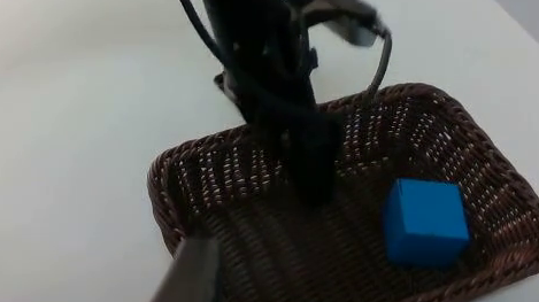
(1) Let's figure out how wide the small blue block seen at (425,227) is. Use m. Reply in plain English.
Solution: The small blue block seen at (425,227) measures 0.064 m across.
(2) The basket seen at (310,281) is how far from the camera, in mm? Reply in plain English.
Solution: Seen from the camera, the basket seen at (310,281) lies at a depth of 564 mm.
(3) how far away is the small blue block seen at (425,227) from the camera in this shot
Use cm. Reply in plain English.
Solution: The small blue block seen at (425,227) has a depth from the camera of 54.3 cm.
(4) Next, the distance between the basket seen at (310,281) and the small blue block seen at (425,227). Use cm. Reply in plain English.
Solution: As the crow flies, the basket seen at (310,281) to the small blue block seen at (425,227) is 10.0 cm.
